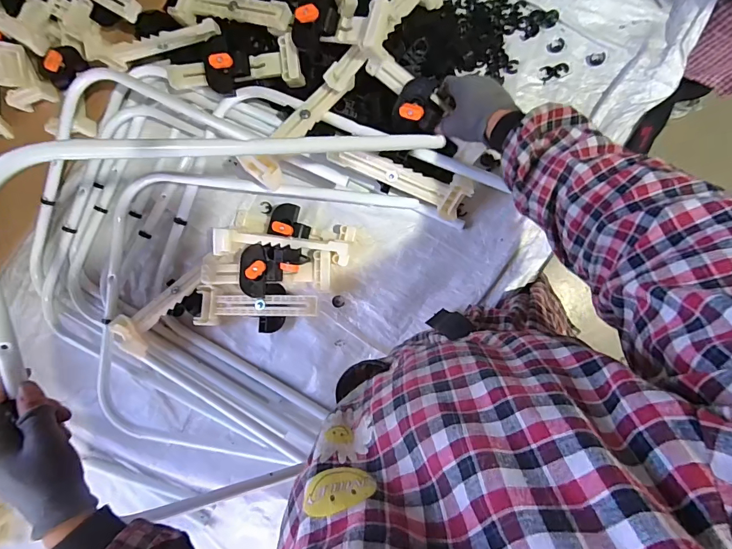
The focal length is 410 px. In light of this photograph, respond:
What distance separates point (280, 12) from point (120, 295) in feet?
1.68

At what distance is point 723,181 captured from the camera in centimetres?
126.0

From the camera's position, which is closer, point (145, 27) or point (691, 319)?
point (691, 319)

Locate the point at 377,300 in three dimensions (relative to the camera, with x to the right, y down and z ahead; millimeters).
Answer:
(18, 39, 624)

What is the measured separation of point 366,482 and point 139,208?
65.0 cm

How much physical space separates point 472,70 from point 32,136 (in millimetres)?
781

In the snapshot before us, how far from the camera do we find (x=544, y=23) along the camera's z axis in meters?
0.59

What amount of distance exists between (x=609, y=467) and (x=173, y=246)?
0.67m

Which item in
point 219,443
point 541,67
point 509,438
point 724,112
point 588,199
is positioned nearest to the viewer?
point 509,438

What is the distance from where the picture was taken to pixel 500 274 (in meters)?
0.58

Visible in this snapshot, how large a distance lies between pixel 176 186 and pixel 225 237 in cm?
16.7

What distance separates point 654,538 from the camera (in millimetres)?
128

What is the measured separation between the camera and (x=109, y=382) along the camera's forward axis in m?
0.66

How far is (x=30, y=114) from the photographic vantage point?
28.84 inches

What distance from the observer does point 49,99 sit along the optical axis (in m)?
0.70

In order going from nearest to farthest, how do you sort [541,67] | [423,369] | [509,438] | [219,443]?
[509,438], [423,369], [541,67], [219,443]

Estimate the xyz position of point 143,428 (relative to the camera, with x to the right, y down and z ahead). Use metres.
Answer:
(-0.363, 0.251, 0.670)

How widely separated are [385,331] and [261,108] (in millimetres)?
400

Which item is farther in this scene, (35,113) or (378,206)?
(35,113)

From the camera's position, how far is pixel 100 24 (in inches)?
26.35

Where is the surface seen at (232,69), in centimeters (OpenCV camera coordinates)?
(-19.4, -29.8, 59.5)

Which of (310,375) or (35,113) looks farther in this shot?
(35,113)

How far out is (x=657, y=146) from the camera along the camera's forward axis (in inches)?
52.98
